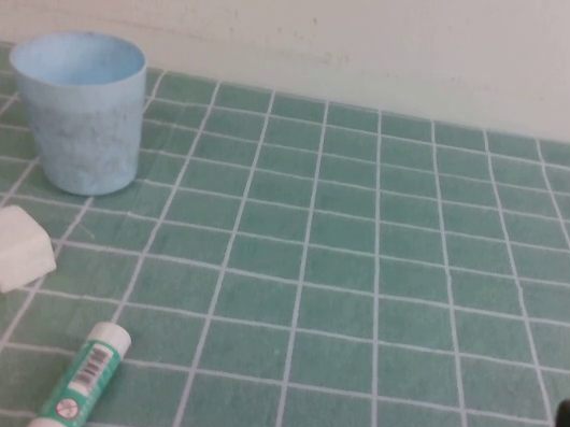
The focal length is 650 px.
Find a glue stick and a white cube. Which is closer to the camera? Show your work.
Glue stick: at (68, 402), depth: about 29.2 cm
White cube: at (23, 246), depth: about 35.3 cm
Compare the depths: 29.2 < 35.3
Answer: glue stick
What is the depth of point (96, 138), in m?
0.40
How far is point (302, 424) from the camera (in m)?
0.33
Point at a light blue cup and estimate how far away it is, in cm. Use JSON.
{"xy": [85, 111], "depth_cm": 38.6}
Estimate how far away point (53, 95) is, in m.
0.38
